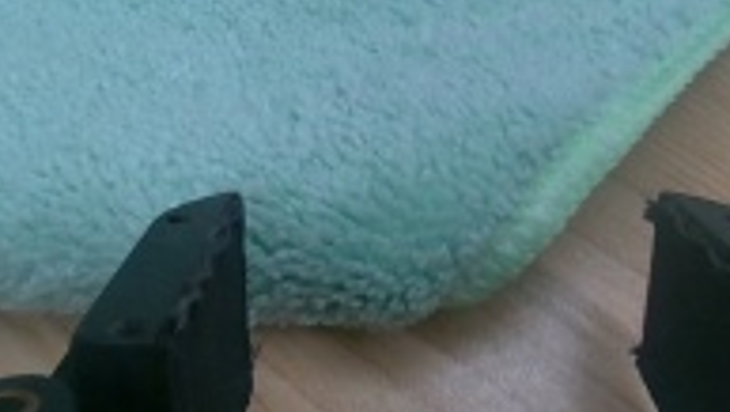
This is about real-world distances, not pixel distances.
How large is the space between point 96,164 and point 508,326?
0.218 ft

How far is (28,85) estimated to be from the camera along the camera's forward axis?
0.136 meters

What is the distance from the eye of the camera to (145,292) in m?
0.076

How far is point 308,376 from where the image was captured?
0.401 feet

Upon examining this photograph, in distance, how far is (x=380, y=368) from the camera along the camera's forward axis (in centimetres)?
12.3

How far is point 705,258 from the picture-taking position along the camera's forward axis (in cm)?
8.2

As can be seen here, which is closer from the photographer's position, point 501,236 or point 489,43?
point 501,236

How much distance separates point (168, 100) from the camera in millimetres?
131

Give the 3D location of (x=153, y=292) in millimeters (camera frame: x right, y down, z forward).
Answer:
(-20, 8, 76)

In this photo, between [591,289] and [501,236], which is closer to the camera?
[501,236]

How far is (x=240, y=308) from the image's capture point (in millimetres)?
92

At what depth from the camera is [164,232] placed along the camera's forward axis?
0.291ft

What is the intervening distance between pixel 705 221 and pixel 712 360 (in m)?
0.015

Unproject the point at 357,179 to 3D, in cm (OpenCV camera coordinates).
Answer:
(-0.1, -0.4, 11.5)

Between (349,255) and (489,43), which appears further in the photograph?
(489,43)

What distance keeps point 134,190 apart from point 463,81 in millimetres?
51

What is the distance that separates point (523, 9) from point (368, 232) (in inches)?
1.98

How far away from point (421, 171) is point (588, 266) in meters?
0.032

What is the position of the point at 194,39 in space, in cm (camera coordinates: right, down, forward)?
(-2.9, -2.8, 13.9)

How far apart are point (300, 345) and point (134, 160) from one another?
3.7 cm

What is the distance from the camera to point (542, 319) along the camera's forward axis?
0.409 ft
